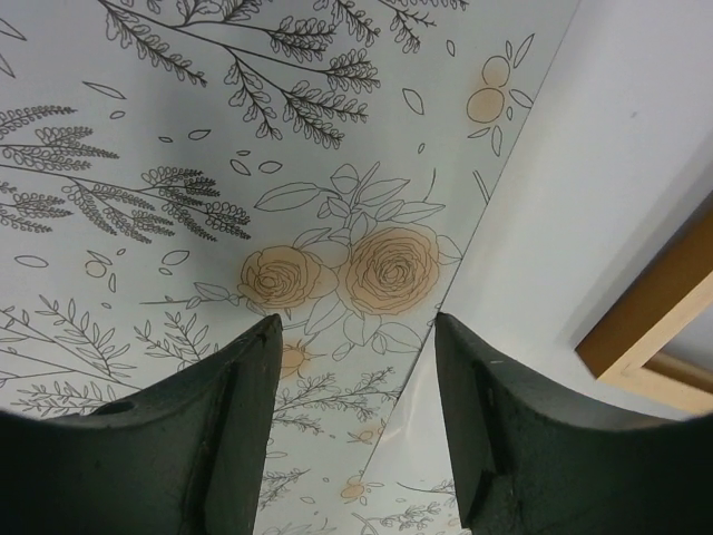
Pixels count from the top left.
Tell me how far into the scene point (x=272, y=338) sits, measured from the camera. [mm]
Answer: About 133 mm.
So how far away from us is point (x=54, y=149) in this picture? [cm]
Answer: About 11.4 cm.
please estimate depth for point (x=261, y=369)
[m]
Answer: About 0.119 m.
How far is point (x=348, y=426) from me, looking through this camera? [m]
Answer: About 0.204 m.
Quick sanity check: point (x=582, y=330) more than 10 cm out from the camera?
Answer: Yes.
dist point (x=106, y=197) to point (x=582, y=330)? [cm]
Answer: About 20.5 cm.
